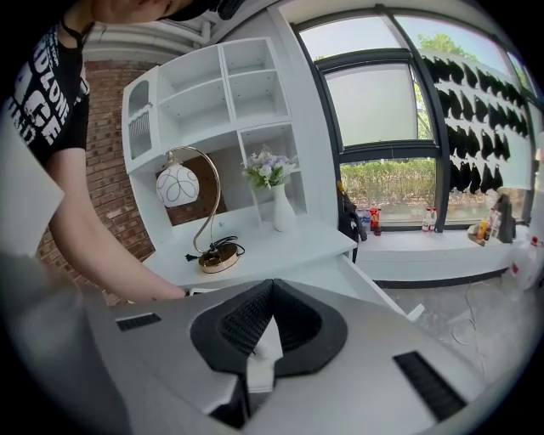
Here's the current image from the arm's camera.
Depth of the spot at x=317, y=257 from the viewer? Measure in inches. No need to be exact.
Approximately 14 inches.
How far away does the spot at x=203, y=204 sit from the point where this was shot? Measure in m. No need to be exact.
Approximately 1.20 meters.
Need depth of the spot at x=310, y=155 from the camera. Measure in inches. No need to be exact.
Approximately 30 inches.
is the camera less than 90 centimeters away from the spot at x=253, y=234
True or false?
True.
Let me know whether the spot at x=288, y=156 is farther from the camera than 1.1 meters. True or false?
False.
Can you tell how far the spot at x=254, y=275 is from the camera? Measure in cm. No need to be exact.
Approximately 34 centimeters.
